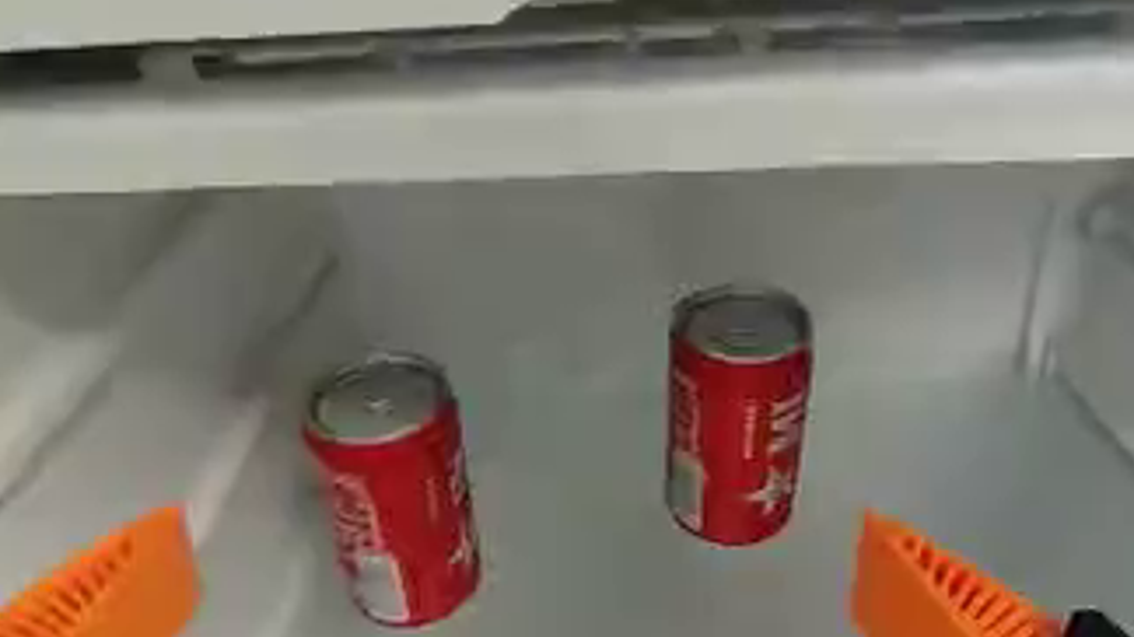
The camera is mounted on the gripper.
Determine the length of the red can located at (x=736, y=337). Answer in a sentence. Answer: A ruler laid along the red can located at (x=736, y=337) would read about 10.8 centimetres.
Can you estimate how wide the red can located at (x=736, y=337) actually is? Answer in a sentence. Answer: To fit around the red can located at (x=736, y=337), the fingers should spread 5.3 centimetres.
How far is the red can located at (x=736, y=337) from where the picture was taken? Answer in a sentence. Answer: Judging by eye, the red can located at (x=736, y=337) is 32.6 centimetres from the camera.
